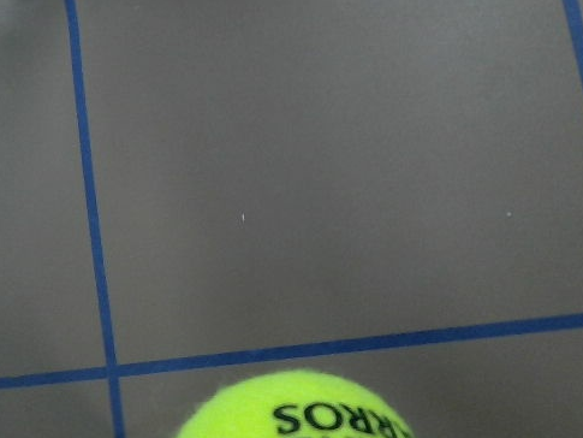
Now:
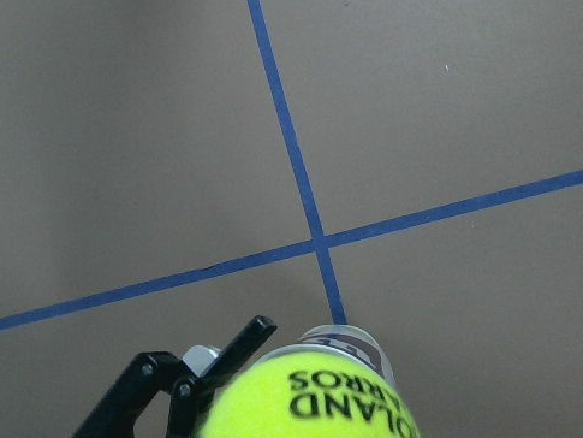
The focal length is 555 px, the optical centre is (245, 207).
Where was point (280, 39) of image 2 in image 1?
[102, 166]
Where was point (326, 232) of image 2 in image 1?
[119, 362]
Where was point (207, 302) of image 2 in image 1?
[12, 410]
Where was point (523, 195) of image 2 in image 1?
[293, 355]
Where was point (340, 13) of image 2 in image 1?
[157, 149]
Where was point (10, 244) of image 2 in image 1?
out of view
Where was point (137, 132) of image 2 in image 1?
out of view
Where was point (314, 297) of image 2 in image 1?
[101, 422]
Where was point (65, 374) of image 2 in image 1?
out of view
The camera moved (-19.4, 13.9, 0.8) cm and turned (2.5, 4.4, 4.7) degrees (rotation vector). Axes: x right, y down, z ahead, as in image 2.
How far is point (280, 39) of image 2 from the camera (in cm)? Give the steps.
Same point in image 1: (102, 166)
Lens distortion: small
Without the rotation = (102, 166) rotated by (-2.5, -4.4, -4.7) degrees = (54, 203)
Parallax in x = 54 - 280 = -226 px
Pixels from centre = 54 - 245 = -191 px
Depth = (focal length * move right - pixels from centre * move ahead) / parallax = (555 * (-19.4) - (-191) * 0.8) / (-226) = (-10767 - (-152.8)) / (-226) = -10614.2 / (-226) = 47.0 cm
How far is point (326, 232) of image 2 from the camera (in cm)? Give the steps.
Same point in image 1: (119, 362)
Lens distortion: small
Without the rotation = (119, 362) rotated by (-2.5, -4.4, -4.7) degrees = (86, 404)
Parallax in x = 86 - 326 = -240 px
Pixels from centre = 86 - 245 = -159 px
Depth = (focal length * move right - pixels from centre * move ahead) / parallax = (555 * (-19.4) - (-159) * 0.8) / (-240) = (-10767 - (-127.2)) / (-240) = -10639.8 / (-240) = 44.3 cm
